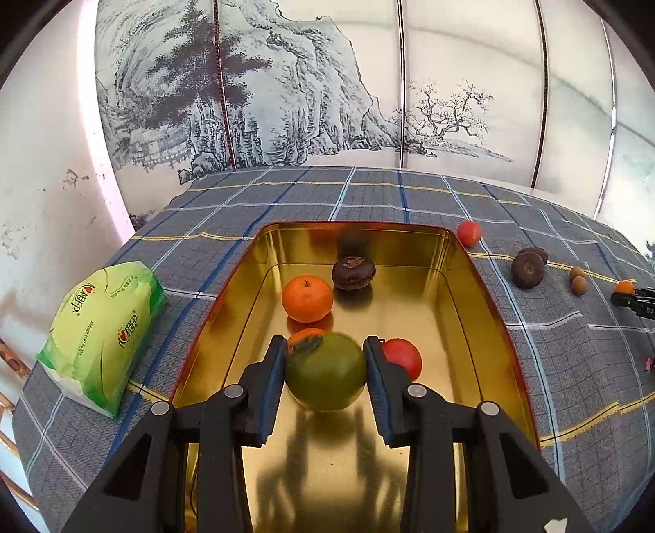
farthest of pixel (201, 394) and pixel (127, 260): pixel (127, 260)
Euclidean pixel (164, 365)–pixel (127, 260) (metres): 0.233
pixel (306, 362) camera range (metres): 0.093
pixel (350, 310) depth estimate (metres): 0.208
depth at pixel (205, 202) (metres): 0.434
Euclidean distance pixel (306, 362) to pixel (317, 387) (metres): 0.011
spatial distance pixel (201, 394) to pixel (205, 202) (metres): 0.411
